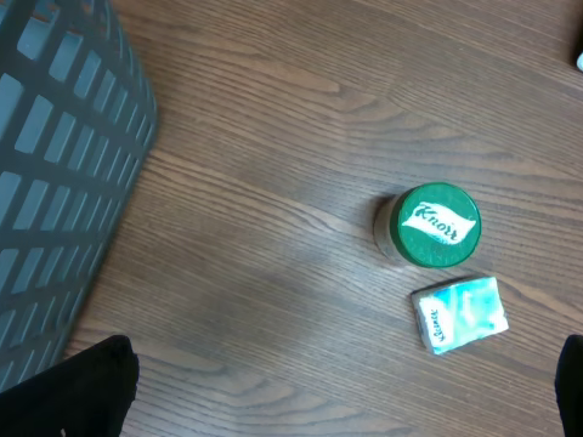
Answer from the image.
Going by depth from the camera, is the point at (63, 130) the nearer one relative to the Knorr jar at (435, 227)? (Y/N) Y
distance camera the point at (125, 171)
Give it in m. 0.310 m
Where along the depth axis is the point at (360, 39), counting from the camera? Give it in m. 0.386 m
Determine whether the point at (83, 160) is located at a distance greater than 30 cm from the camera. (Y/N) N
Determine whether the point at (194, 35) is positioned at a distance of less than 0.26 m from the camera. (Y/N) N
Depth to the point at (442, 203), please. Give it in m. 0.286 m
